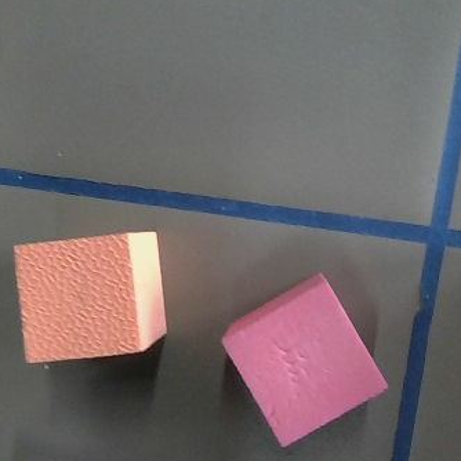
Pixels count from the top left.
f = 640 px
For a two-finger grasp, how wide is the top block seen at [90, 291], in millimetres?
77

